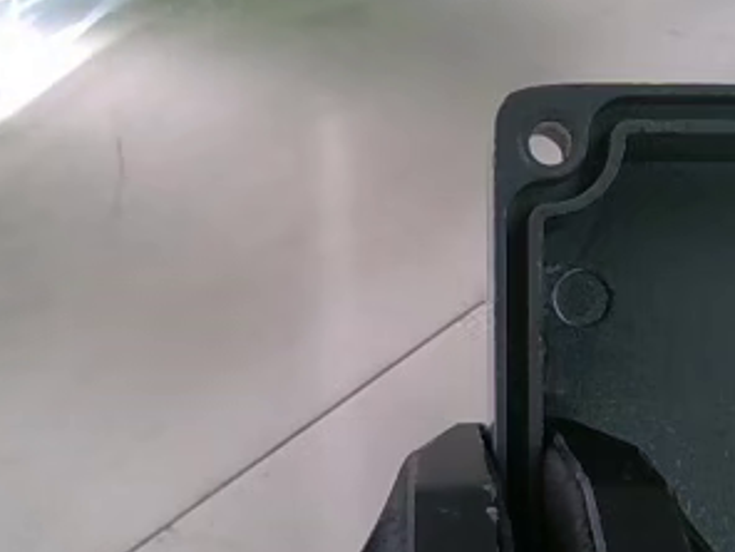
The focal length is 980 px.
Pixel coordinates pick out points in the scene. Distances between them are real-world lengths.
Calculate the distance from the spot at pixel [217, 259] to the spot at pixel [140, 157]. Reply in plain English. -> The distance separating the spot at pixel [217, 259] and the spot at pixel [140, 157] is roughly 5.8 cm.
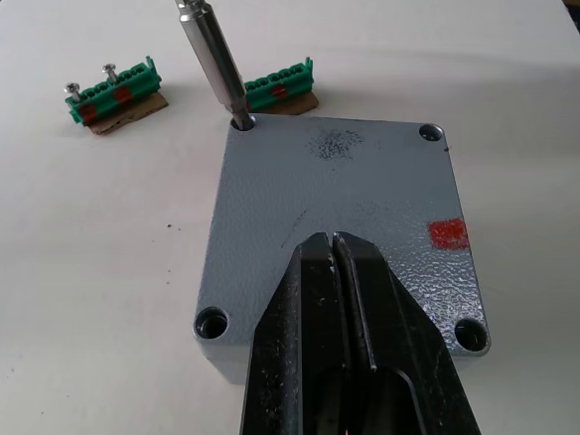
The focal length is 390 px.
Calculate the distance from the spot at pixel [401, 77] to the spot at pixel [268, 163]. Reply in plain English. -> The distance separating the spot at pixel [401, 77] and the spot at pixel [268, 163] is roughly 14.6 cm.
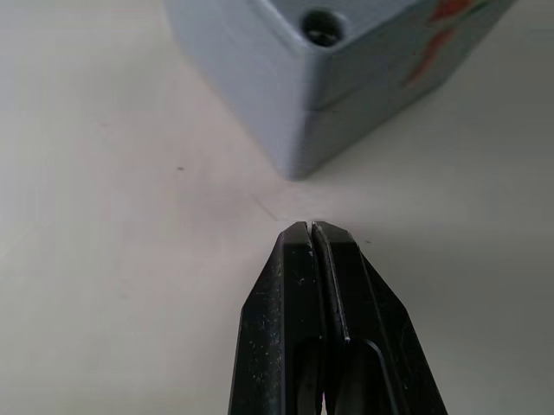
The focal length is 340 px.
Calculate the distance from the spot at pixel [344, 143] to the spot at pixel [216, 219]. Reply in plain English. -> The distance separating the spot at pixel [344, 143] and the spot at pixel [216, 219] is roughly 4.8 cm.
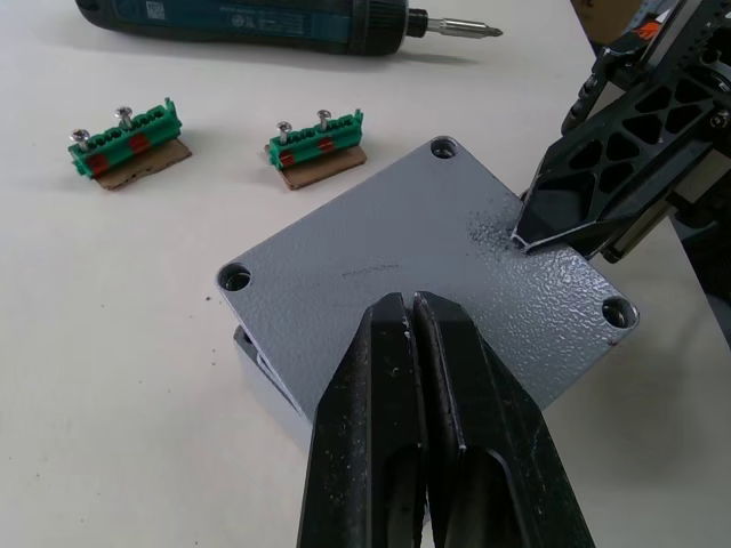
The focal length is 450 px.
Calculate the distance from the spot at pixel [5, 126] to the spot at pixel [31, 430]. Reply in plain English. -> The distance separating the spot at pixel [5, 126] and the spot at pixel [31, 430] is roughly 14.3 cm.
